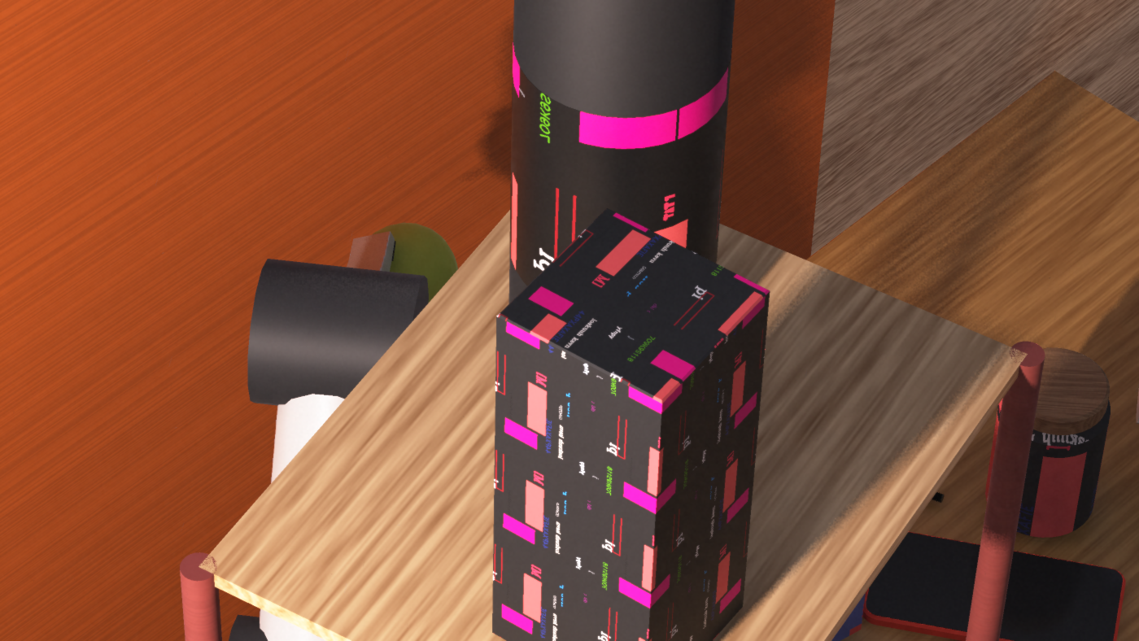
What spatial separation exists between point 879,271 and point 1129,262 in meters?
0.168

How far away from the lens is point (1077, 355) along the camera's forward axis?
92.65 inches

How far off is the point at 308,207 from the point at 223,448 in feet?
0.605

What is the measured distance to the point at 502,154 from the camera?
2.611 metres

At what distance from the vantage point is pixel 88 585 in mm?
2507

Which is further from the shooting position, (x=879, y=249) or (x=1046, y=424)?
(x=879, y=249)

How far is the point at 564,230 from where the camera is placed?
1578 millimetres

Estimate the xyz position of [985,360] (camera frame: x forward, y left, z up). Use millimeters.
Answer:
(1652, -178, -17)

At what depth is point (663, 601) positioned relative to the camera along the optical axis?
147.3 cm

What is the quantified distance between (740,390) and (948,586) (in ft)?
3.076

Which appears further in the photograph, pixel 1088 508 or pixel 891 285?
pixel 891 285

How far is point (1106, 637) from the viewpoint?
2331mm

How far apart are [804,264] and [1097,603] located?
28.39 inches

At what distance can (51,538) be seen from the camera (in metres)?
2.446

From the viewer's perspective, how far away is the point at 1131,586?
237.0 cm

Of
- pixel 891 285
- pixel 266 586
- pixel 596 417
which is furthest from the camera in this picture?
pixel 891 285

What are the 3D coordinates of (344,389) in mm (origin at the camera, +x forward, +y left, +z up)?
(2043, 119, -36)
